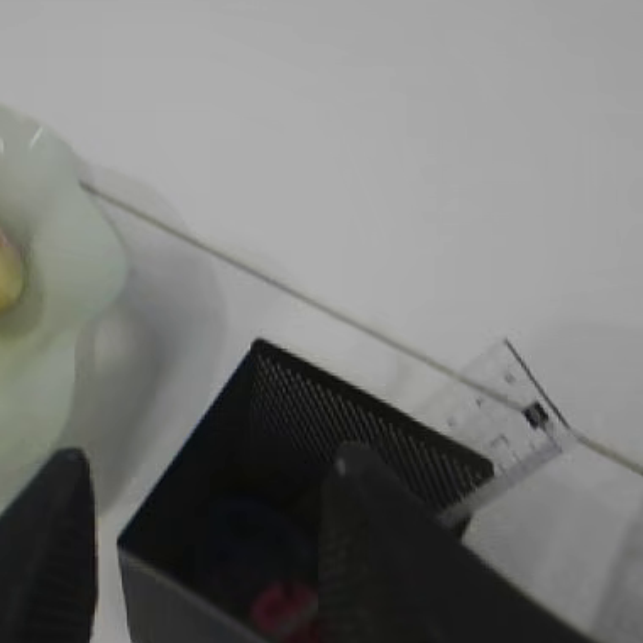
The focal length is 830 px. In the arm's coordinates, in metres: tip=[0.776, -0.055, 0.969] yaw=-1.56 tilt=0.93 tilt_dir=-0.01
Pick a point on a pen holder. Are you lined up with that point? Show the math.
Pen holder: at (227, 635)
Spot straight below the gripper: (187, 581)
Offset right in the picture ≈ 0.010 m
Offset up in the picture ≈ -0.011 m
Picture right, in the arm's axes = (cos(yaw), sin(yaw)) = (cos(-1.56), sin(-1.56)) = (0.011, -1.000)
Picture up, in the arm's axes = (-sin(yaw), cos(yaw)) = (1.000, 0.011)
Move = offset right × picture right + offset up × picture up = 0.010 × (0.011, -1.000) + (-0.011) × (1.000, 0.011) = (-0.011, -0.010) m
Target = tip + move = (0.776, -0.055) + (-0.011, -0.010) = (0.765, -0.065) m
Length of the move = √((-0.011)² + (-0.010)²) = 0.015 m
Lined up (within 0.02 m)? 0.015 < 0.02, so yes
